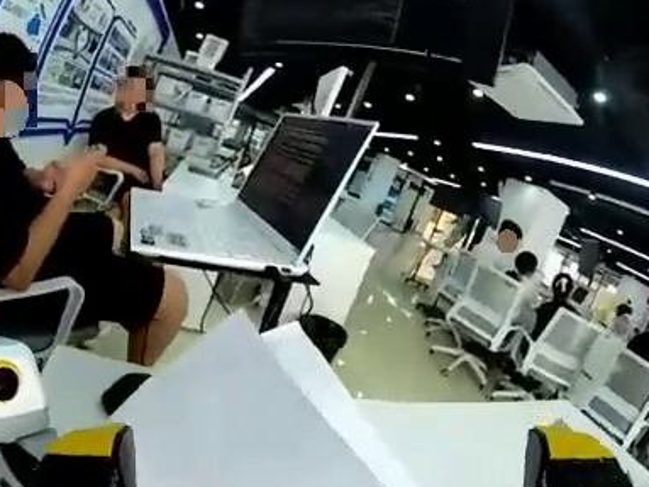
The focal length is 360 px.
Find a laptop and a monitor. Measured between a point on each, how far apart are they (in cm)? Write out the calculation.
Laptop: at (266, 228), depth ≈ 61.3 cm
Monitor: at (304, 168), depth ≈ 59.1 cm
Difference across the image ≈ 11.9 cm
Depth difference = 61.3 − 59.1 = 2.2 cm
Straight-line distance = √(difference across the image² + depth difference²) = √(11.9² + 2.2²) = 12.1 cm
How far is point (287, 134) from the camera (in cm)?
68.5
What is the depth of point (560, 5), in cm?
157.7
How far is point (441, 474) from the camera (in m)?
0.405
